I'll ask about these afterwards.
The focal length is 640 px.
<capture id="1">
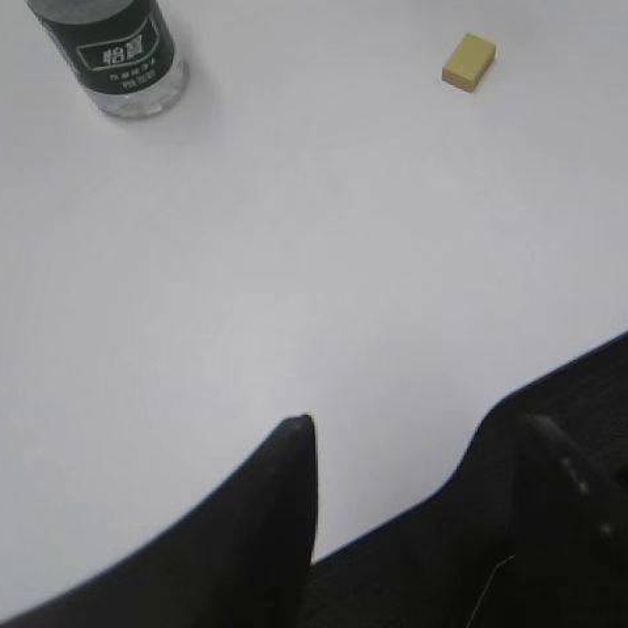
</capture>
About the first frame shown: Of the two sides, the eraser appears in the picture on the right.
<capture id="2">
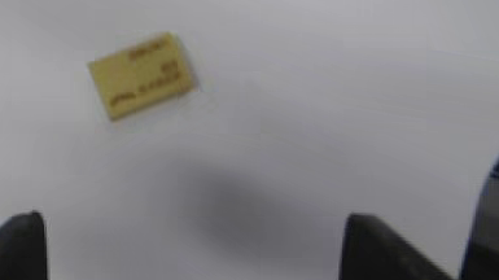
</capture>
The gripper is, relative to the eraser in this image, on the right.
